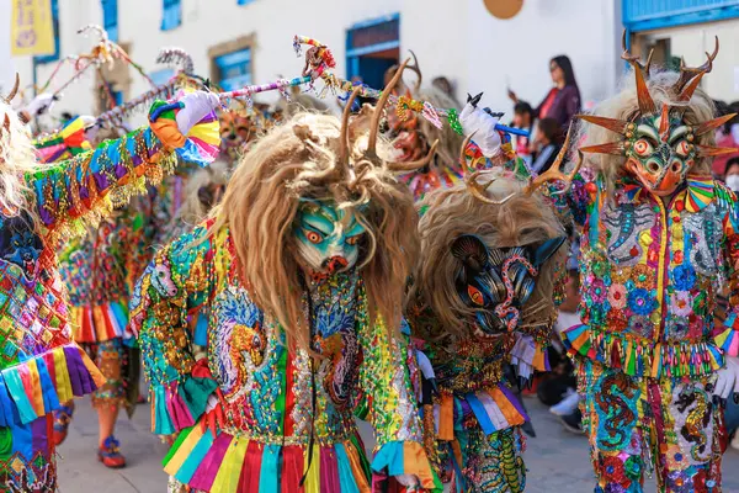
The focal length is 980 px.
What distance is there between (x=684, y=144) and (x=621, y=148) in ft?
0.75

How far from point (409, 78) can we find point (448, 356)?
17.2ft

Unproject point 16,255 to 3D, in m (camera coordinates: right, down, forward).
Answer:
(-1.05, 0.03, 2.91)

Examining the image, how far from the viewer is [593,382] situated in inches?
151

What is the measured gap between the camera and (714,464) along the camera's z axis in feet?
12.4

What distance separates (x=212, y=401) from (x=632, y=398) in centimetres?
174

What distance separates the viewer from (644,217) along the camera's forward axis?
3.74 m

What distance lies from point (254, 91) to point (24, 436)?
1248 millimetres

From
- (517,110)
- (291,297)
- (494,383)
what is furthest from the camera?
(517,110)

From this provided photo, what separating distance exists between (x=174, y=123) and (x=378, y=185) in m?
0.63

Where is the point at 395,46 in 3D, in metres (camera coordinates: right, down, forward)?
(0.24, -1.85, 9.02)

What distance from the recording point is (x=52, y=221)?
9.72 feet

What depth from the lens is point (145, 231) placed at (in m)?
5.73

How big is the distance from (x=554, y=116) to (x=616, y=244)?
11.5ft

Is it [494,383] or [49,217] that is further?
[494,383]

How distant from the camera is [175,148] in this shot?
9.14 feet

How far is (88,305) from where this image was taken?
213 inches

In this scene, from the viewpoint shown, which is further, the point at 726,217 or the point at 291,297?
the point at 726,217

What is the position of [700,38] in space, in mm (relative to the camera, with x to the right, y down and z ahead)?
(2241, -1407, 6625)

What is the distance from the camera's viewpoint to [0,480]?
9.49 ft

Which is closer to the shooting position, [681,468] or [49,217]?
[49,217]

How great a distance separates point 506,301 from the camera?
3.17m

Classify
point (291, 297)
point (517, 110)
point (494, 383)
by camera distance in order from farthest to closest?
point (517, 110)
point (494, 383)
point (291, 297)
